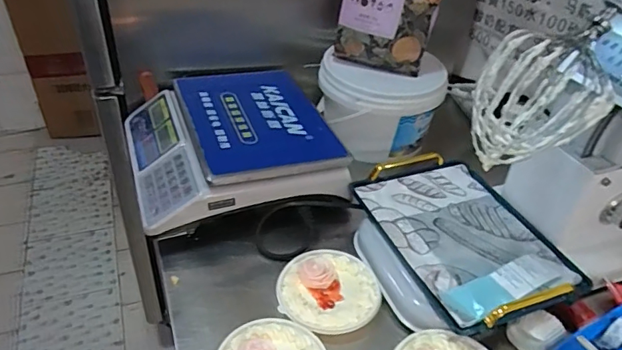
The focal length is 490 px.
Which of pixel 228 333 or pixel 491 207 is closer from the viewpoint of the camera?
pixel 228 333

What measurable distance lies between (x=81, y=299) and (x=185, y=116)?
1010 millimetres

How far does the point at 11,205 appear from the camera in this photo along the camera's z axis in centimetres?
179.7

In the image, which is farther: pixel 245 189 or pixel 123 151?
pixel 123 151

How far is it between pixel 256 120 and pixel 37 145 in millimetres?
1658

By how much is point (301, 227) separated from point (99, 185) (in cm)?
141.4

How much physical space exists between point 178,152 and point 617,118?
1.975 feet

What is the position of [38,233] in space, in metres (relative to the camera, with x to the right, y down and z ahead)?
(-0.977, 0.211, 1.713)

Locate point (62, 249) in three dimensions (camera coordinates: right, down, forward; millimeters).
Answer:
(-863, 257, 1659)

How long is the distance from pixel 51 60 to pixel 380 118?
156.2 centimetres

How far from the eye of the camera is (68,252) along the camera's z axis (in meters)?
1.658

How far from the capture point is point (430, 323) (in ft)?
2.082

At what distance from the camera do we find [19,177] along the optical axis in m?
1.905

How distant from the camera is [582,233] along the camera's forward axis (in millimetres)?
711

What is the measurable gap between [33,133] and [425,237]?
1.966 m

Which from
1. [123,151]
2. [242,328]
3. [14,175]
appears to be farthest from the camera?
[14,175]

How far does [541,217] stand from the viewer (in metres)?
0.693

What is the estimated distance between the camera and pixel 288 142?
2.519ft

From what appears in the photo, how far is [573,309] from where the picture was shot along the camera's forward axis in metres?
0.654

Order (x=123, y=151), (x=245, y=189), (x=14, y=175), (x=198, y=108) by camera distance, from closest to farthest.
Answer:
1. (x=245, y=189)
2. (x=198, y=108)
3. (x=123, y=151)
4. (x=14, y=175)

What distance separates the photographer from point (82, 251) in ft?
5.477

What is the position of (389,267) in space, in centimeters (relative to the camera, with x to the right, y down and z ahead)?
(11.1, 13.2, 69.3)

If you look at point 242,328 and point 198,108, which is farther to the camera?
point 198,108
